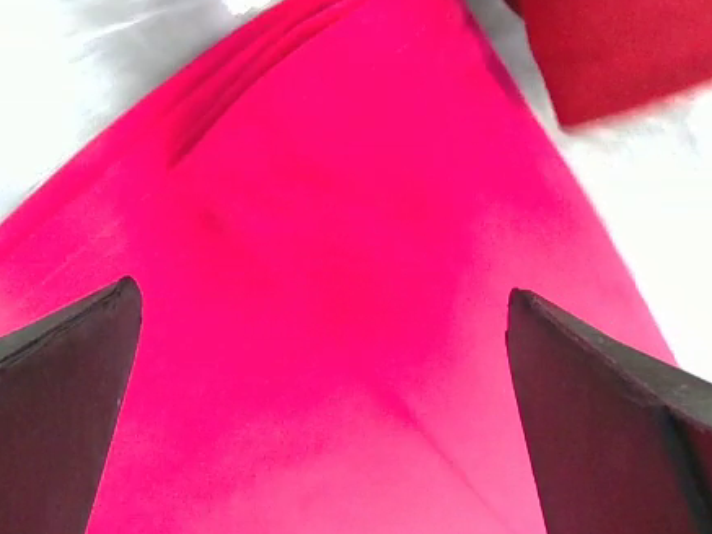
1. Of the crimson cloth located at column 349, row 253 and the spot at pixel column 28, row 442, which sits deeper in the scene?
My answer is the crimson cloth located at column 349, row 253.
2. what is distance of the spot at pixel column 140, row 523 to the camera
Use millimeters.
Maybe 251 mm.
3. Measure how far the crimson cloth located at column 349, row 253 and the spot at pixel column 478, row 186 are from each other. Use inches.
My estimate is 2.0 in.
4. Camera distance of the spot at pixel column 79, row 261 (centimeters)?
About 20.7 cm.
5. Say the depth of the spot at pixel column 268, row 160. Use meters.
Close to 0.207 m.
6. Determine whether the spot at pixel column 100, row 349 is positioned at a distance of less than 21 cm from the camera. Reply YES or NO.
YES.
